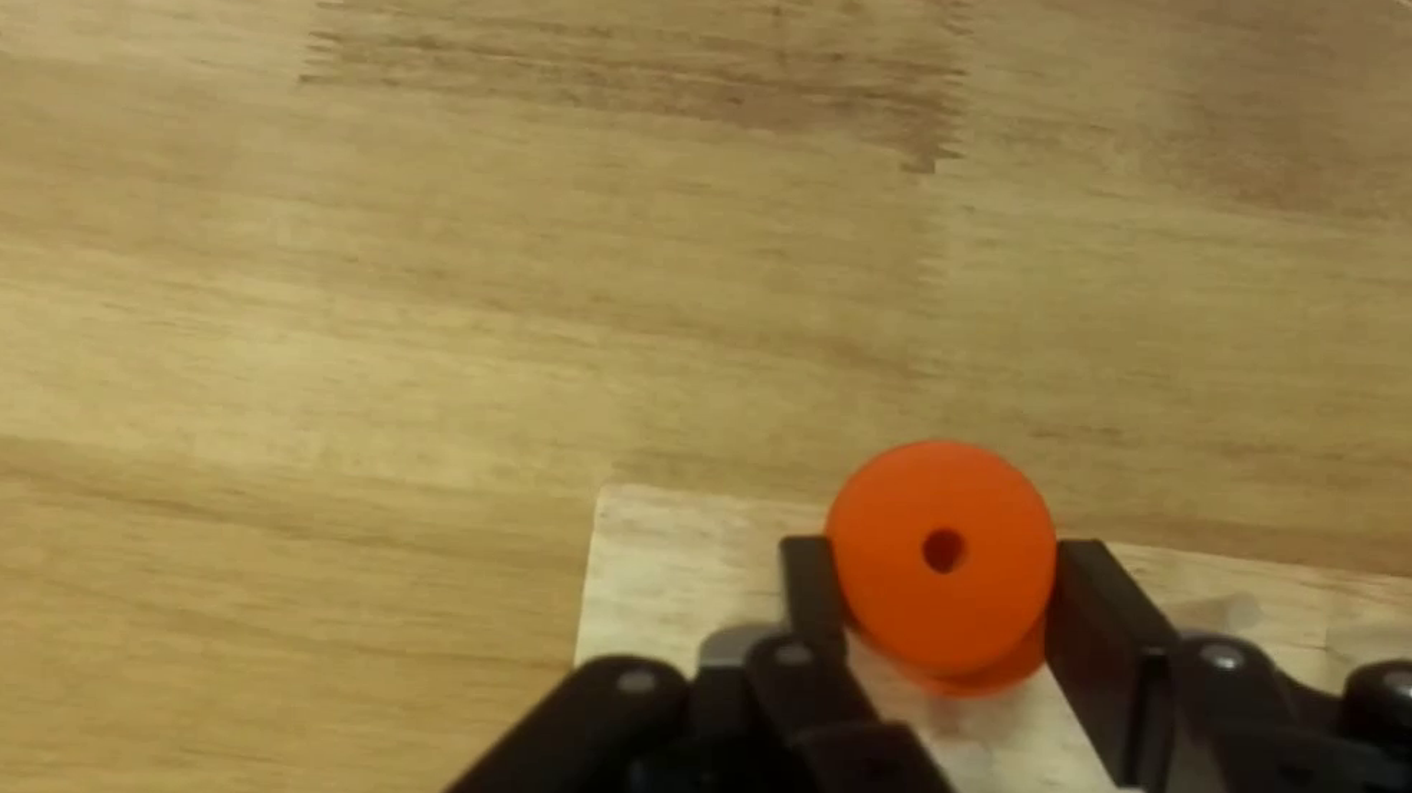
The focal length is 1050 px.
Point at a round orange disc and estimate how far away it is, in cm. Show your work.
Position in the image: (940, 521)
Endpoints: (915, 444), (985, 691)
Span in pixels = sqrt((985 - 915)^2 + (691 - 444)^2) = 257 px
Real span: about 4.1 cm
Depth = focal length * real span / span in pixels = 1050 * 4.1 / 257 = 16.8 cm
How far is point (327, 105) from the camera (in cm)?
21.2
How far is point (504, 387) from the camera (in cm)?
20.5
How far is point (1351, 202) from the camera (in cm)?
22.6
